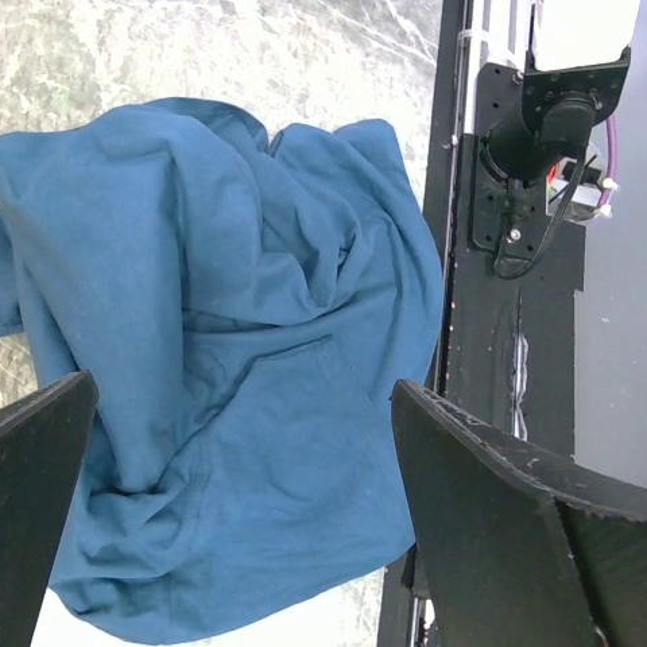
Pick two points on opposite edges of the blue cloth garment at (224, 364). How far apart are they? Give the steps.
Real size ≈ 39.8 cm
Opposite edges: (162, 100), (282, 607)
Size in pixels = √((282 - 162)² + (607 - 100)²) = 521 px
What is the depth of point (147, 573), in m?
0.33
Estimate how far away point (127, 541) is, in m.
0.32
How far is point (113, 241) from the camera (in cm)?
31.9
